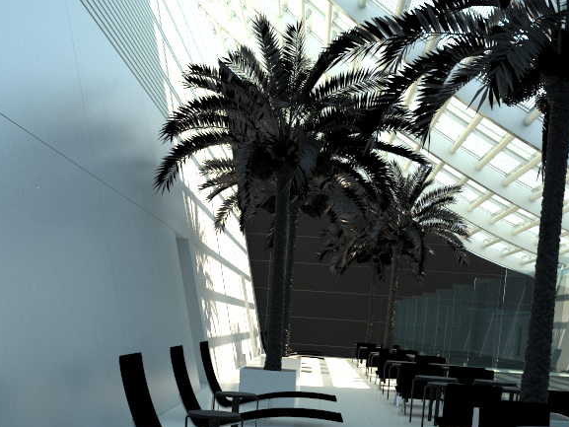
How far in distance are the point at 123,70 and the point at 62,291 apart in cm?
712

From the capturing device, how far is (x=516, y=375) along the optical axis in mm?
14760

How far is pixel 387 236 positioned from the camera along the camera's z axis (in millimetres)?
29589

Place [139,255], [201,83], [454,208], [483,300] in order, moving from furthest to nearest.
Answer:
[454,208] → [483,300] → [201,83] → [139,255]

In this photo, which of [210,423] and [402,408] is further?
[402,408]

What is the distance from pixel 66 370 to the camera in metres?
8.41

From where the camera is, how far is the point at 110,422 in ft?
31.8

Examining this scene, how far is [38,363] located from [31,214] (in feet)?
4.97

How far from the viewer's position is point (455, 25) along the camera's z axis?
1029 cm

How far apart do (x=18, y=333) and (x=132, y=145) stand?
25.5 feet

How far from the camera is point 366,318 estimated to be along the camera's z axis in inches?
1574

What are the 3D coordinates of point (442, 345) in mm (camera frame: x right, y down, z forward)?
(4275, 3503, 23243)

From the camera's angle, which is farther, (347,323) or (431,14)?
(347,323)

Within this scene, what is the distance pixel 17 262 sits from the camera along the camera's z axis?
7.65 metres

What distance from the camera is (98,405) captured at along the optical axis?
30.5 feet

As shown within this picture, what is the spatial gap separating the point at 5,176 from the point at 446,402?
6.10 m

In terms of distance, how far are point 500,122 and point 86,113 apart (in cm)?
1275

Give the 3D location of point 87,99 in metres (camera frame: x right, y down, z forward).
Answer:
(-2.59, -1.45, 11.95)

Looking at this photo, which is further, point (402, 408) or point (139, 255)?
point (402, 408)

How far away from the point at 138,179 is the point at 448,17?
6300 millimetres

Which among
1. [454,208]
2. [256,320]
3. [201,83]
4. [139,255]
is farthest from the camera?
[256,320]

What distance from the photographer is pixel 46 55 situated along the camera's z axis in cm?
1027

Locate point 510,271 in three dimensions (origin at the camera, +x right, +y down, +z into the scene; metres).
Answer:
(3.85, 0.99, 14.98)
